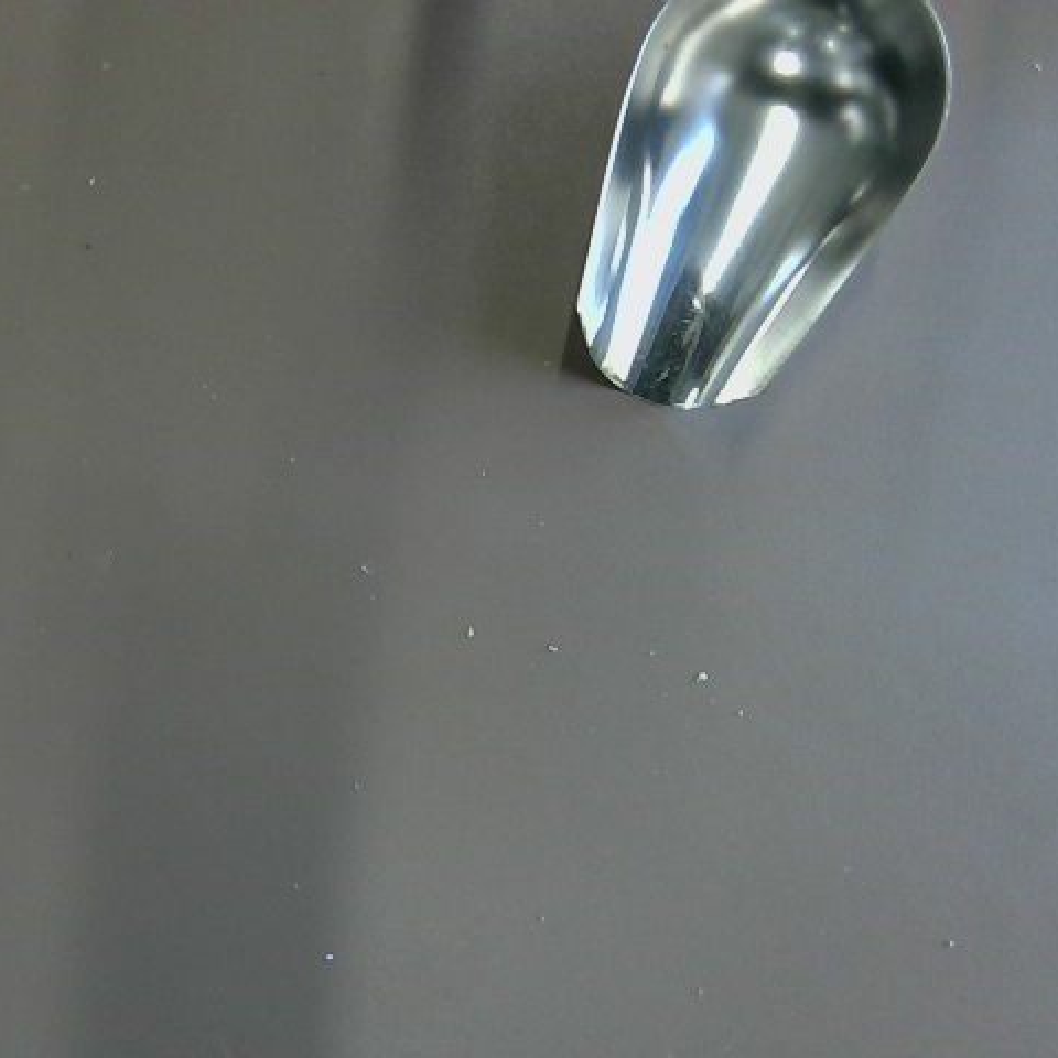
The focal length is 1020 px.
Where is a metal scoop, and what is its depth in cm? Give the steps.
Location: (783, 120)
Opposite edges: (611, 150), (878, 226)
Size in the image = √((878 - 611)² + (226 - 150)²) = 278 px
Real size ≈ 9.0 cm
Depth = focal length · real size / size in the image = 1020 · 9.0 / 278 = 33.0 cm
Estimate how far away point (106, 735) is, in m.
0.35
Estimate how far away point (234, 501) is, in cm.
35.6
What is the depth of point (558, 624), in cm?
35.1
